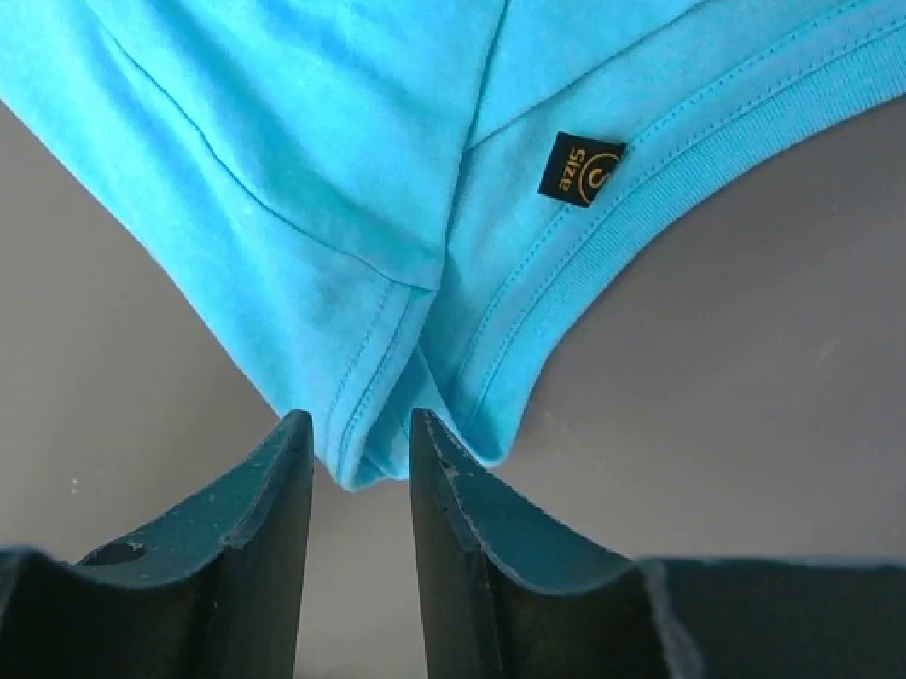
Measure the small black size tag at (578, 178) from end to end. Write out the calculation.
Actual size ≈ 1.6 cm
Edge pixels: (570, 204), (591, 139)
Size in the image = √((591 − 570)² + (204 − 139)²) = 68 px
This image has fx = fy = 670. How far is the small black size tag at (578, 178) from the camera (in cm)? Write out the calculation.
Depth = focal length × actual size ÷ size in the image = 670 × 1.6 ÷ 68 = 15.8 cm
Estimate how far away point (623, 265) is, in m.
0.17
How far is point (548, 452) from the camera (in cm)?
20.1
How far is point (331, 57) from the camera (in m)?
0.18
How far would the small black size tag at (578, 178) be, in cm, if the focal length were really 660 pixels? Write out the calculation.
Depth = focal length × actual size ÷ size in the image = 660 × 1.6 ÷ 68 = 15.5 cm
